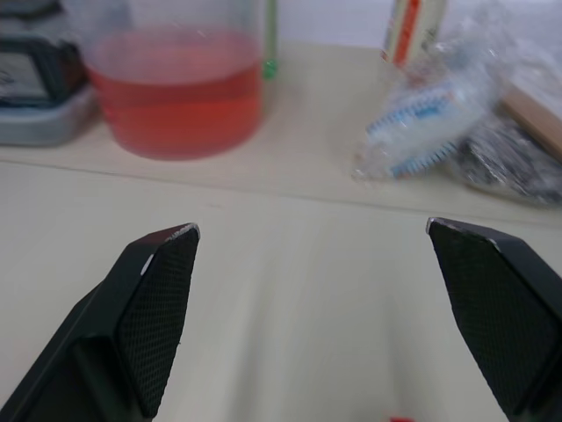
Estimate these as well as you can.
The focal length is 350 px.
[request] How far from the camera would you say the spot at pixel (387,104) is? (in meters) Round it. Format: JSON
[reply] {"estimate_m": 0.30}
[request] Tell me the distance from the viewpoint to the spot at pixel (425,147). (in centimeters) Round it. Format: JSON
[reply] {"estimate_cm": 27}
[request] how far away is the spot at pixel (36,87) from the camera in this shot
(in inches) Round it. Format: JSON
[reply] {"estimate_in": 12}
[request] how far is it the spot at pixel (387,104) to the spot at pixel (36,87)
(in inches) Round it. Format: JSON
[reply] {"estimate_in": 12}
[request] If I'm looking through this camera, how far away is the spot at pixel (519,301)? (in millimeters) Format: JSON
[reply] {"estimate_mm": 64}
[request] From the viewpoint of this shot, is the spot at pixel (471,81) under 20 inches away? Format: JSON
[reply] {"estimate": true}
